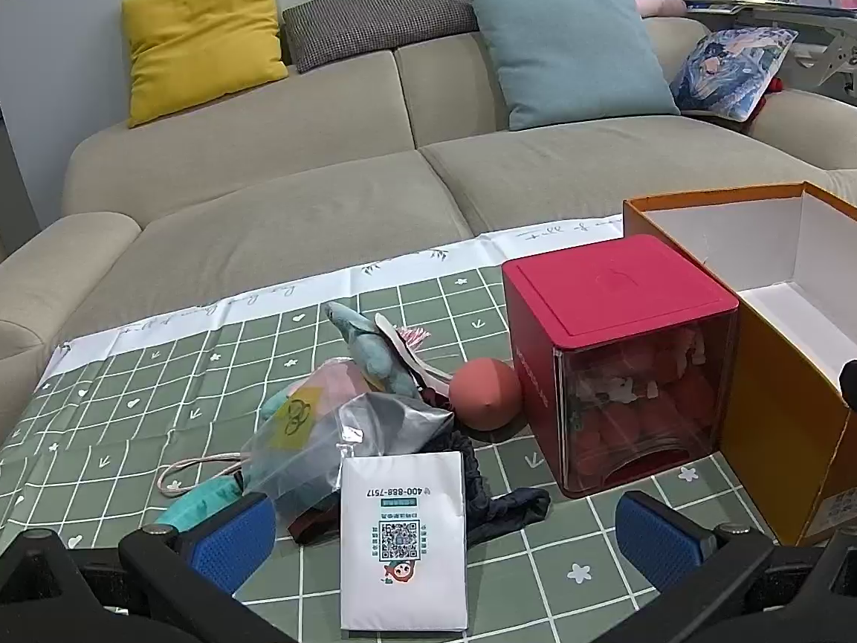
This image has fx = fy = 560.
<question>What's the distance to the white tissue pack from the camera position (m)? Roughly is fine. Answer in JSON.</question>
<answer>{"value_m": 0.30}</answer>
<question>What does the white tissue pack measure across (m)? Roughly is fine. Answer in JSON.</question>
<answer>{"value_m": 0.07}</answer>
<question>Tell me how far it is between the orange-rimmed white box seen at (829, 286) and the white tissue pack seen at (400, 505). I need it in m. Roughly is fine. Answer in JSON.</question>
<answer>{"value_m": 0.45}</answer>
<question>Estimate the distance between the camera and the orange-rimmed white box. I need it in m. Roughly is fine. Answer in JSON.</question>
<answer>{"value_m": 0.44}</answer>
